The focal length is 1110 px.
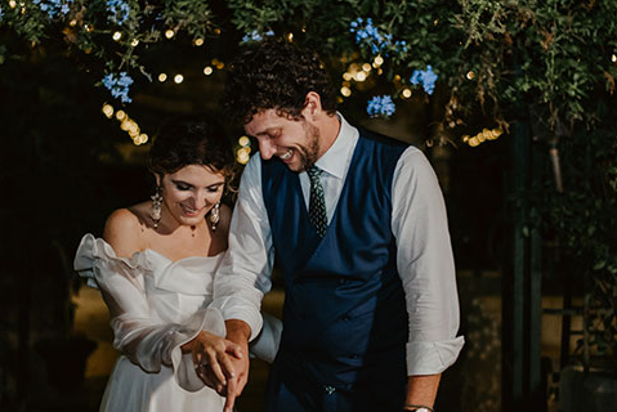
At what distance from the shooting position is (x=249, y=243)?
12.5 feet

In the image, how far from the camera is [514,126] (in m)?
4.71

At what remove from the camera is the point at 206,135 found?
3.99m

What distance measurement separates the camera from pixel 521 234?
15.5 feet

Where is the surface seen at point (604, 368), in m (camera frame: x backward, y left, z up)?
(-4.81, -1.28, -0.70)

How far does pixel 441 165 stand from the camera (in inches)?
393

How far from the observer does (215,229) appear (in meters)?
4.34

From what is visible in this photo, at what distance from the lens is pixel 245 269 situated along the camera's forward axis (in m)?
3.78

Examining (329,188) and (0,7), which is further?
(0,7)

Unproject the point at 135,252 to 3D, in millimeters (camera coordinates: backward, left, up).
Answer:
(-4170, 653, -178)

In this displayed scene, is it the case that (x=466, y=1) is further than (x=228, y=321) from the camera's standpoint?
Yes

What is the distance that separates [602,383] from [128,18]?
8.08ft

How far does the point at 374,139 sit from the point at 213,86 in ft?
36.5

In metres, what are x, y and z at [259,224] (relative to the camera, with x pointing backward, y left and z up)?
(-3.82, 0.17, -0.06)

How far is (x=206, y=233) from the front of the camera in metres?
4.31

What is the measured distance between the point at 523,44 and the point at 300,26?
3.02 ft

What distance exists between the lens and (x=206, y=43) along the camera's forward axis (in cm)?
491

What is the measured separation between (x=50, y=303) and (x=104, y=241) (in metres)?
6.36

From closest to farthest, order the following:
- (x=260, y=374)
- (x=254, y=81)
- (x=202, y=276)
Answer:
(x=254, y=81) < (x=202, y=276) < (x=260, y=374)

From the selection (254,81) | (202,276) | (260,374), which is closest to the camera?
(254,81)

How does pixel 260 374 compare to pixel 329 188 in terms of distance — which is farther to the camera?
pixel 260 374

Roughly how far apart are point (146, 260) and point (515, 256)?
5.31ft

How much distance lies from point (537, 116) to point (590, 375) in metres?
1.12
